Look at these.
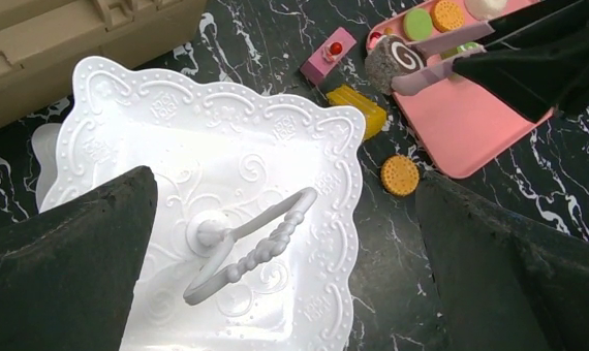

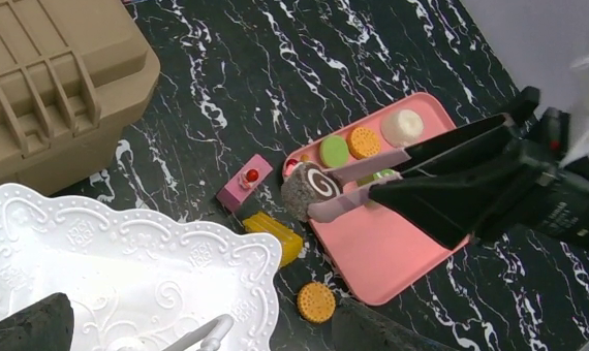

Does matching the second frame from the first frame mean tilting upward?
yes

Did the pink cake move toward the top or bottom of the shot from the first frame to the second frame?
bottom

